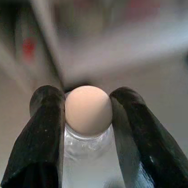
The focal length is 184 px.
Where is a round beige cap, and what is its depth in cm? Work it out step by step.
Pixel: (88, 110)
Opposite edges: (86, 85), (89, 135)
Size in the image = sqrt((89 - 86)^2 + (135 - 85)^2) = 50 px
Real size: about 2.7 cm
Distance from the camera = focal length * real size / size in the image = 184 * 2.7 / 50 = 9.9 cm
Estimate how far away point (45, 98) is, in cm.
8.5
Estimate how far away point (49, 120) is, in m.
0.069
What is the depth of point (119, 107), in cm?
8.5
